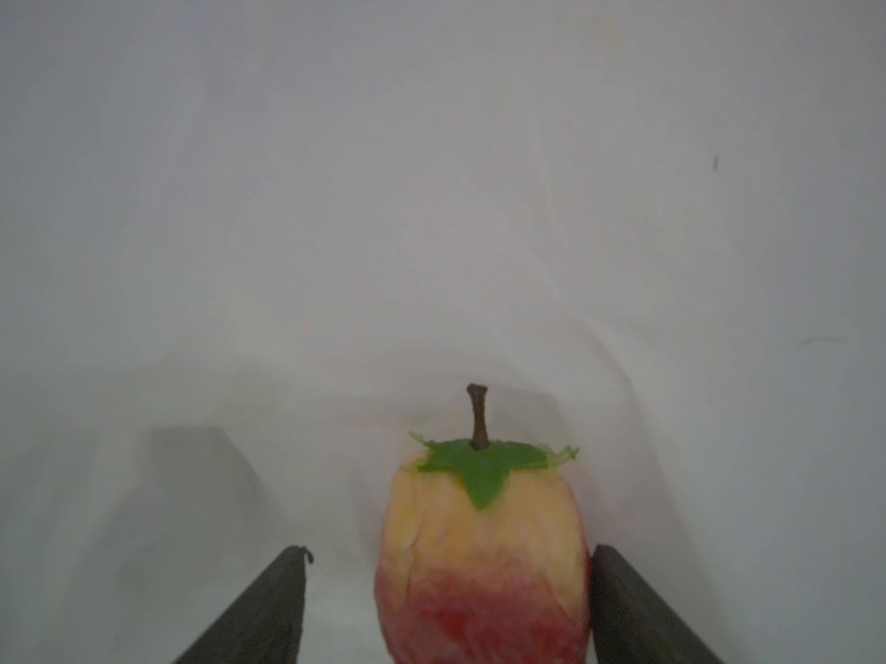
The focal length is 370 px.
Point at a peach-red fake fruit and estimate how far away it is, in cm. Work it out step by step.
Position in the image: (482, 563)
Endpoints: (384, 524), (582, 524)
Apparent size = 582 - 384 = 198 px
Actual size ≈ 4.1 cm
Depth = focal length · actual size / apparent size = 370 · 4.1 / 198 = 7.7 cm
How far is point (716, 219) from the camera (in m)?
0.12
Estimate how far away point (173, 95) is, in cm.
18.4
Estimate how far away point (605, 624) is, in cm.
7.7
